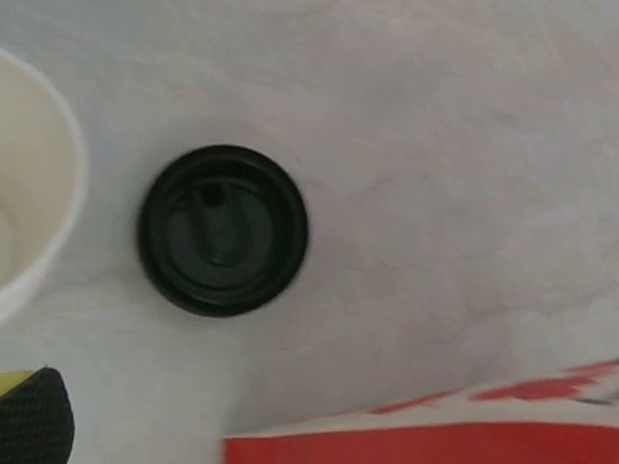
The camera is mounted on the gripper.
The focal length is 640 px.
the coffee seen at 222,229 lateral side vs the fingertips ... left
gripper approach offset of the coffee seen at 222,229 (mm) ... 232
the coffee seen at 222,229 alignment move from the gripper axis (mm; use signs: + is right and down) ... (-86, 114)
